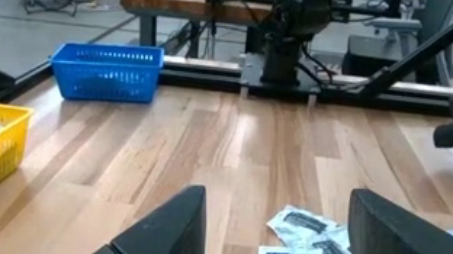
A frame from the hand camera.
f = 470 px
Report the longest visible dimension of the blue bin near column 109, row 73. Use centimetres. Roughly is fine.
14 centimetres
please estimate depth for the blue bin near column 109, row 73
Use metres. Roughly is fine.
0.66 metres
